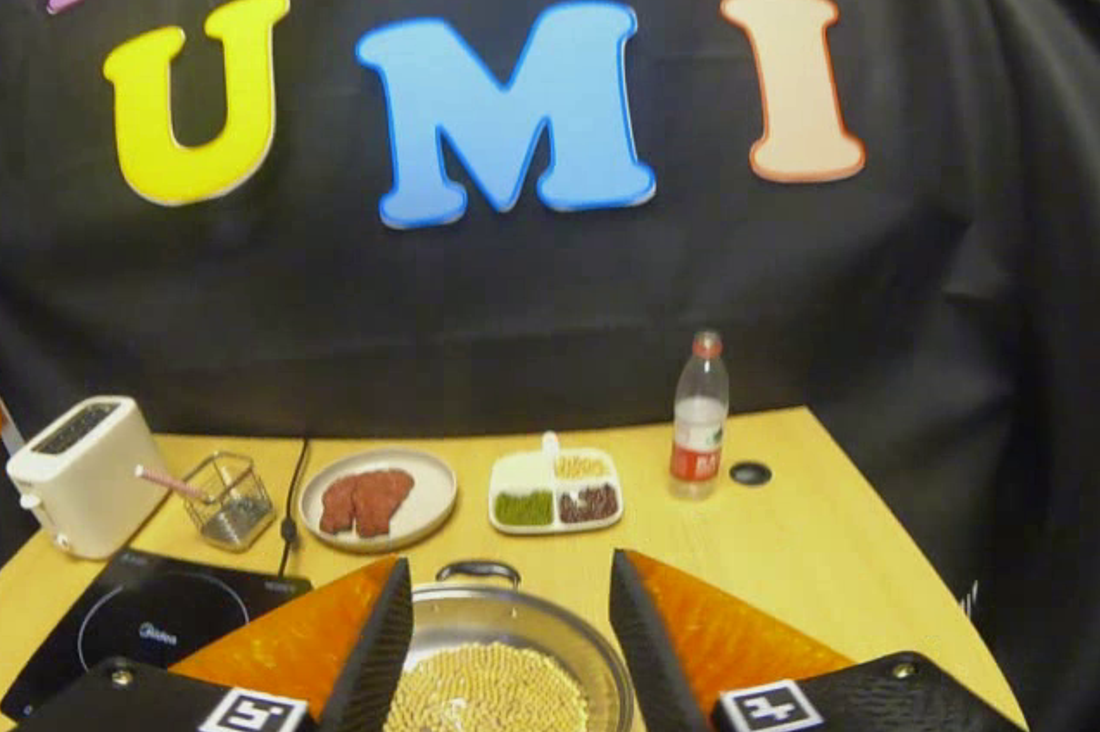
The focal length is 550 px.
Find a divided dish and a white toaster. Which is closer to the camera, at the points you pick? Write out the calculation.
Divided dish: at (555, 494), depth ≈ 64.0 cm
White toaster: at (82, 477), depth ≈ 49.4 cm
Depths: 49.4 < 64.0
Closer: white toaster
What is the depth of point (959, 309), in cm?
59.1
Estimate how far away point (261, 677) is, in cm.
7.8
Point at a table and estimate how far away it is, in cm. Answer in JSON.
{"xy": [862, 558], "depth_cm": 44.7}
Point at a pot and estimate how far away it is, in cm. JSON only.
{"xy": [499, 720], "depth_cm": 33.1}
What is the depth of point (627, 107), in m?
0.608
